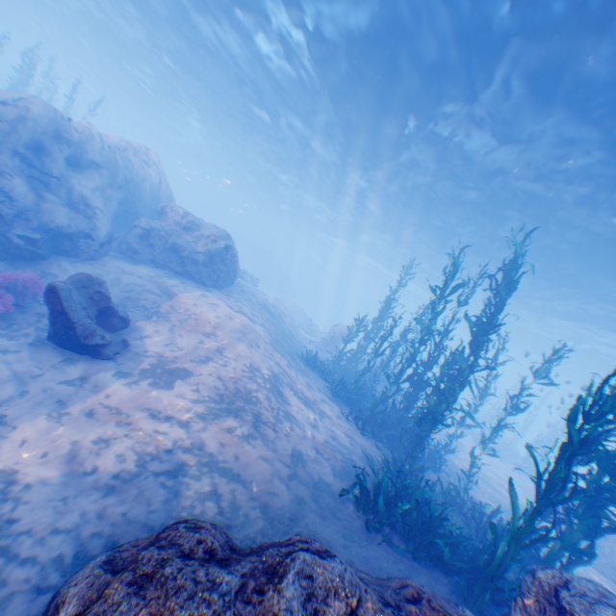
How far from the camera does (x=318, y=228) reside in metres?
45.5

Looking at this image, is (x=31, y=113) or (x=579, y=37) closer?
(x=579, y=37)

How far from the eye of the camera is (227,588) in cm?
234

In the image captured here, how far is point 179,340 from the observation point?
8898mm

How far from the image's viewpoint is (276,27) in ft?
46.2

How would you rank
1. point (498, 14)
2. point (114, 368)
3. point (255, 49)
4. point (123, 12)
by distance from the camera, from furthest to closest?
point (123, 12)
point (255, 49)
point (498, 14)
point (114, 368)

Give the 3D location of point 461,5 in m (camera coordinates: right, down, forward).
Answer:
(4.58, -9.02, 9.18)

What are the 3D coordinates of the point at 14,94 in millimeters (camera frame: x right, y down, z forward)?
(-10415, -7576, 10945)

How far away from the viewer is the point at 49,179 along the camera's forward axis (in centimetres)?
1116

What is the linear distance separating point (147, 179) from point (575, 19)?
18.1 metres

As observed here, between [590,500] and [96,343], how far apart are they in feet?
35.0

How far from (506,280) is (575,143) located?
6194 mm

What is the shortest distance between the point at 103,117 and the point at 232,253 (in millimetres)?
70741

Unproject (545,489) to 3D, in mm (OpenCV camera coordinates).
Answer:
(3680, 2814, 4777)

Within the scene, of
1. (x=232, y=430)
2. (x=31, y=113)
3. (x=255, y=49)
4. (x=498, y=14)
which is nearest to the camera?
(x=232, y=430)

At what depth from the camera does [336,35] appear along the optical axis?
1264 centimetres

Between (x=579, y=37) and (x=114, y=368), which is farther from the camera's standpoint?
(x=579, y=37)

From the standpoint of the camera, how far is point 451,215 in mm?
20516

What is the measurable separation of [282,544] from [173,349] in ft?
21.5

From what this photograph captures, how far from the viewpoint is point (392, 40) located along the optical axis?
1148 cm

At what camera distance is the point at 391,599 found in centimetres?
302

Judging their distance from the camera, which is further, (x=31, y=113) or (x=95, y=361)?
(x=31, y=113)

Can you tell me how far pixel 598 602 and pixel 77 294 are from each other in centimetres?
968
